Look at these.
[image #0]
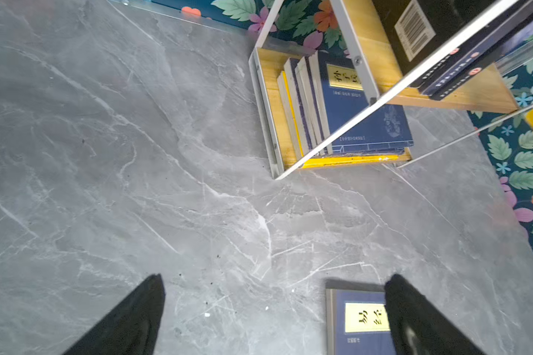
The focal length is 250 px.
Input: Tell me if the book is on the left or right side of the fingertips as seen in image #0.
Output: Right
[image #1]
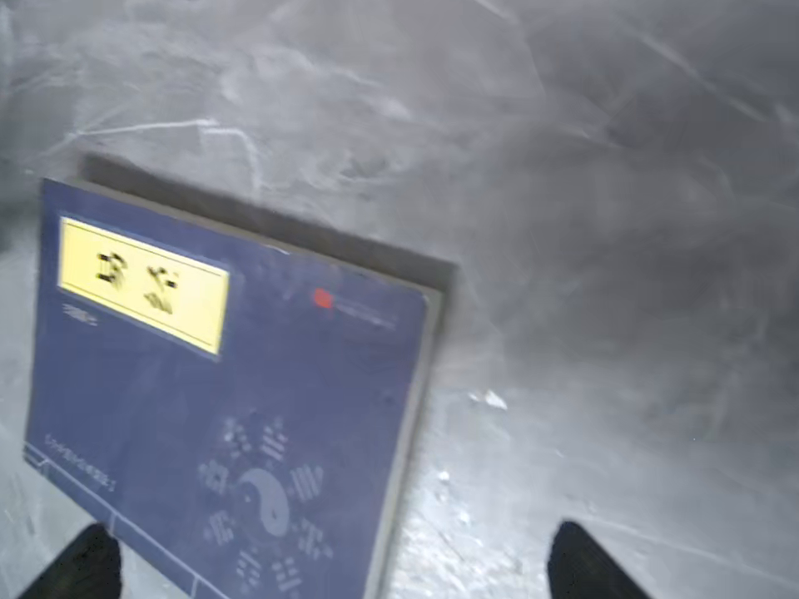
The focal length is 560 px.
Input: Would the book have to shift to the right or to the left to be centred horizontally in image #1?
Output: Right
